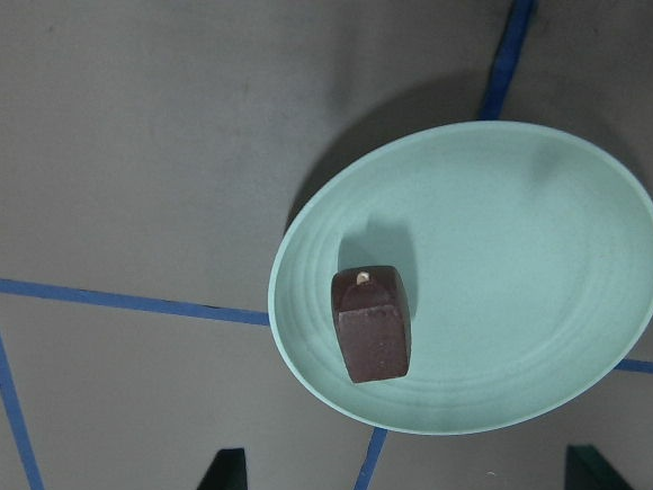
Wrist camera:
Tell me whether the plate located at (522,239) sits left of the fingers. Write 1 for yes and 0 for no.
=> 0
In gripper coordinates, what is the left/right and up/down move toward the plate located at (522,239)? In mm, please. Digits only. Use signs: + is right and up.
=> 70, 63
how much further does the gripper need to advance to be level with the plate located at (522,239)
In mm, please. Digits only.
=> 113
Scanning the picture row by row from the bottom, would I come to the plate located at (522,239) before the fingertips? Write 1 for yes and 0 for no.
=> 0
